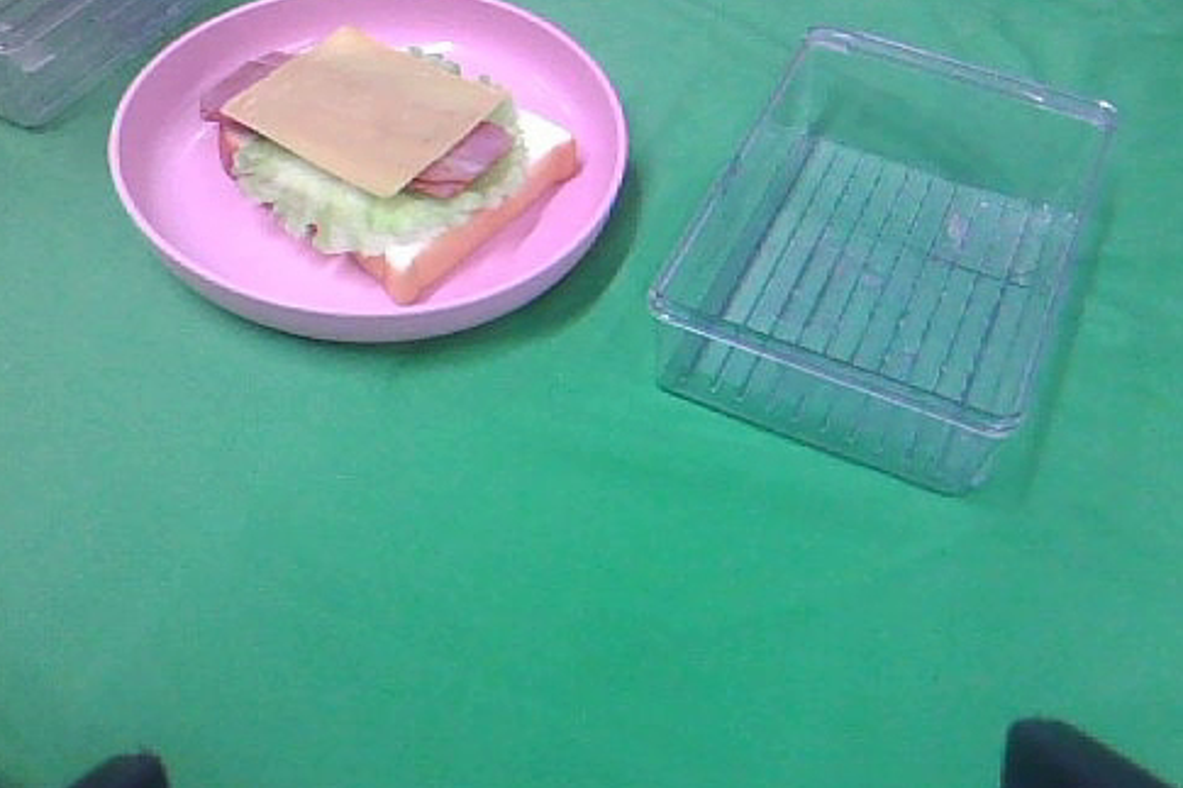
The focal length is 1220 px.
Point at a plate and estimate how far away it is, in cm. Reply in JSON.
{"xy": [225, 245], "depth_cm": 48.4}
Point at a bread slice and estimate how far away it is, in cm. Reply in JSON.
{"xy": [411, 269], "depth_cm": 46.4}
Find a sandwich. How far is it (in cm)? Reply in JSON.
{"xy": [393, 159], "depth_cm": 47.8}
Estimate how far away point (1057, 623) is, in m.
0.409
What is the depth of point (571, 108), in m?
0.532
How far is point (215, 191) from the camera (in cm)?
49.8
